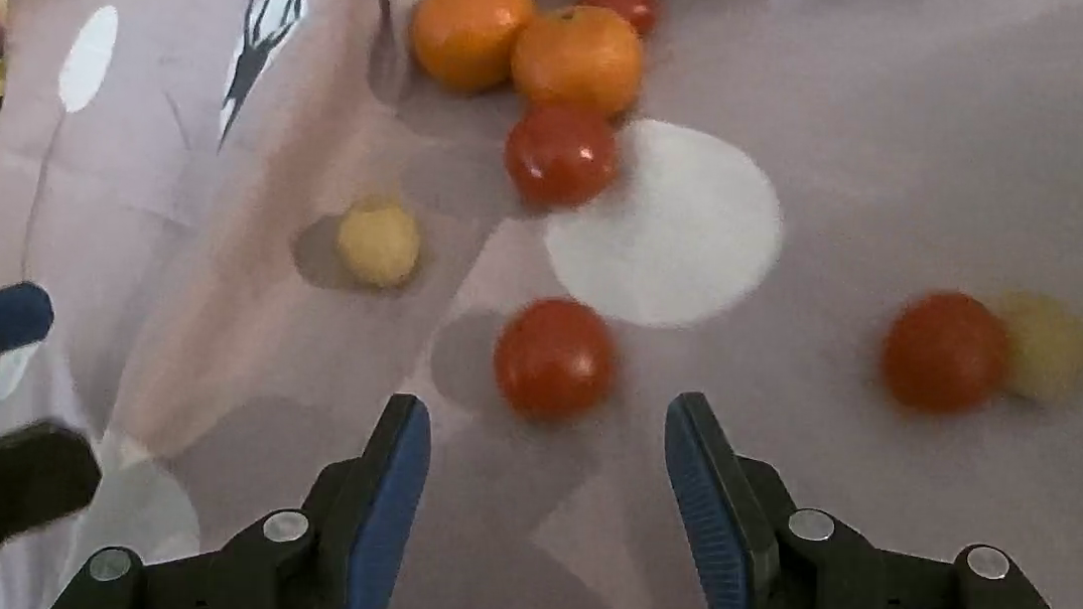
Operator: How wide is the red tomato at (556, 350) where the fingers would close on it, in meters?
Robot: 0.027 meters.
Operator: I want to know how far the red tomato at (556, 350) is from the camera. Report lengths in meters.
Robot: 0.133 meters.
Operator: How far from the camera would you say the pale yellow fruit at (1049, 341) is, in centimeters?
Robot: 10.4 centimeters.
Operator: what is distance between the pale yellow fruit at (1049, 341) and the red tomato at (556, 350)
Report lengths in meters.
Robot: 0.113 meters.
